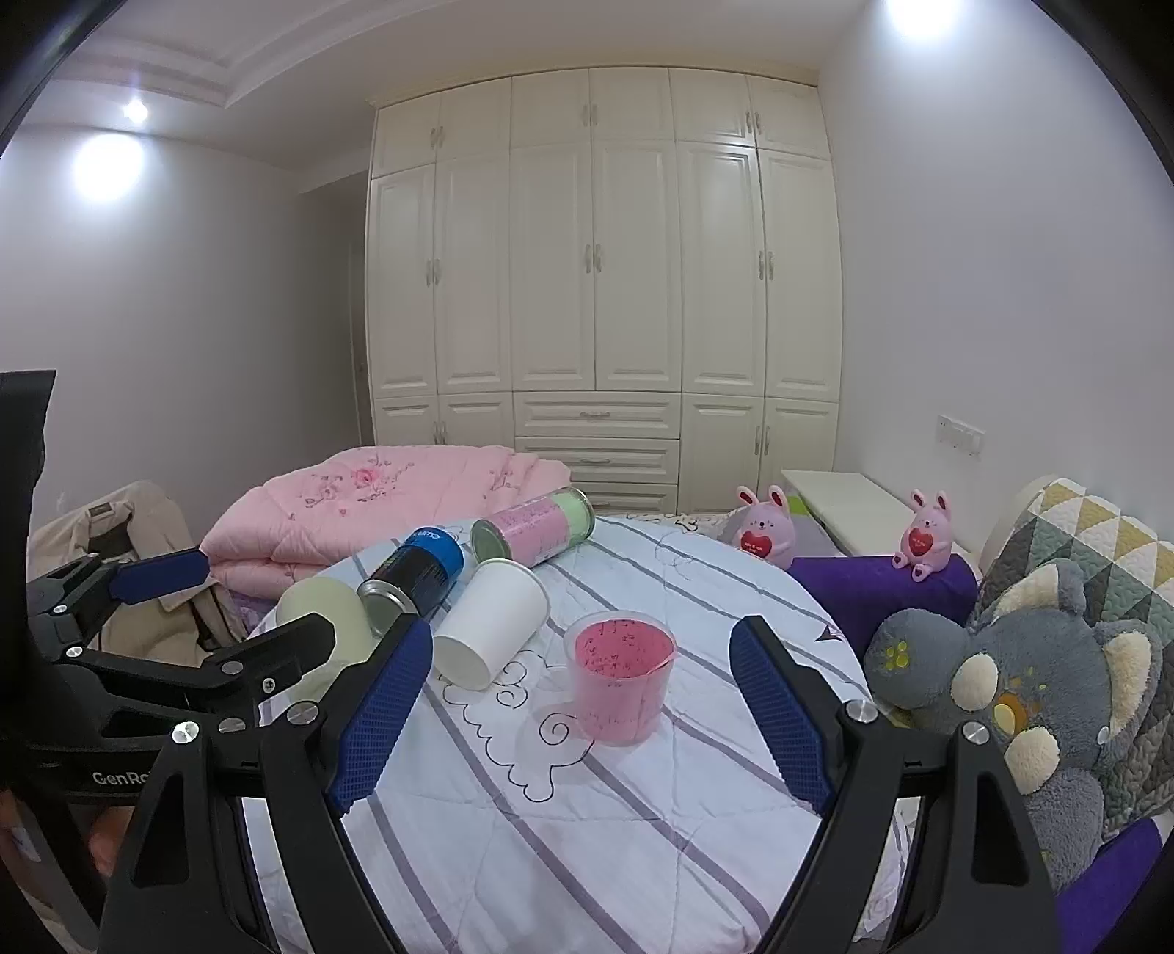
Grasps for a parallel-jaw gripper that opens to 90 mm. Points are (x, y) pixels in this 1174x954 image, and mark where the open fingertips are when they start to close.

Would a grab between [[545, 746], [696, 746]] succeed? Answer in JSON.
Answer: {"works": false, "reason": "misses"}

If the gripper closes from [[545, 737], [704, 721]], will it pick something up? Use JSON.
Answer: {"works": false, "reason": "slips"}

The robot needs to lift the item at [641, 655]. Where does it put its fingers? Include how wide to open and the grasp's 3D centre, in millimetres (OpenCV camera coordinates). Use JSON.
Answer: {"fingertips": [[547, 674], [689, 678]], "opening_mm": 88, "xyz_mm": [24, 107, 262]}

